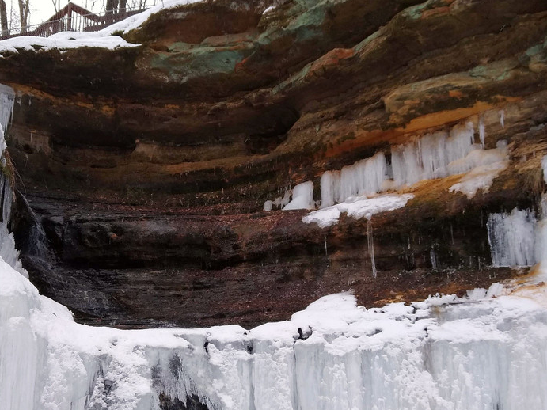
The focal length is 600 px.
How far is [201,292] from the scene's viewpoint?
371 inches

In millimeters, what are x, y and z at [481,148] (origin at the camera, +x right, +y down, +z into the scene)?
(3056, -824, 9232)

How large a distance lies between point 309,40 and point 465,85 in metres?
2.75

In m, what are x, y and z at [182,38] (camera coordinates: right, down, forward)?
(-1.67, -3.04, 11.14)

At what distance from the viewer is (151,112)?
11771mm

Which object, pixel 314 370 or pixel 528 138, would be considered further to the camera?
pixel 528 138

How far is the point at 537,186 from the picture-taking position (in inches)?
309

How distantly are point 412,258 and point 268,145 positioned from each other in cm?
441

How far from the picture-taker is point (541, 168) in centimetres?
791

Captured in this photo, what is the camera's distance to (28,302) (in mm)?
6444

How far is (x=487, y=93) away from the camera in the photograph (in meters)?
9.20

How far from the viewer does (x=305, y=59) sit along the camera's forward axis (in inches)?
429

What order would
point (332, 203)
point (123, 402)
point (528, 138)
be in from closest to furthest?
point (123, 402), point (528, 138), point (332, 203)

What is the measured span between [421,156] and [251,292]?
3470 millimetres

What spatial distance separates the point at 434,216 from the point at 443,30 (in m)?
2.86

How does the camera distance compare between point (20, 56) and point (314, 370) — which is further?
point (20, 56)

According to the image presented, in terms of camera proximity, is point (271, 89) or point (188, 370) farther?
point (271, 89)

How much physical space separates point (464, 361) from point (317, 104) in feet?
18.7

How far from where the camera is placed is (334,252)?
9.19 meters

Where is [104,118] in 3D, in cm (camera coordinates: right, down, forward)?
(-334, -171, 1182)

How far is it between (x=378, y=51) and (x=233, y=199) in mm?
3893

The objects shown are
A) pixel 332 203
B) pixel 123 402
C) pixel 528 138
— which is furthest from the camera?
pixel 332 203

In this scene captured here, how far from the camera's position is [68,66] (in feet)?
35.8
